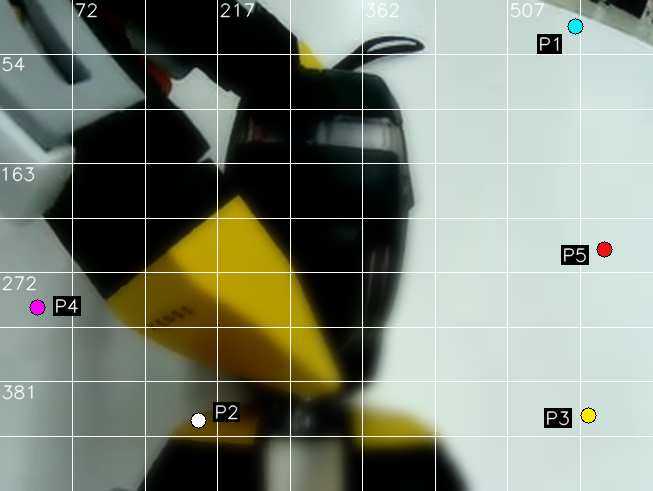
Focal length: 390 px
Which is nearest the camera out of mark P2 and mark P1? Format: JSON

{"estimate": "mark P2"}

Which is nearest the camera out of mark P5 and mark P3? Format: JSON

{"estimate": "mark P3"}

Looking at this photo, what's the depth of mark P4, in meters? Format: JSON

{"estimate_m": 0.137}

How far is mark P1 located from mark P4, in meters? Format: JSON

{"estimate_m": 0.576}

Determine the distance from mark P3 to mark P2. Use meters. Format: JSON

{"estimate_m": 0.155}

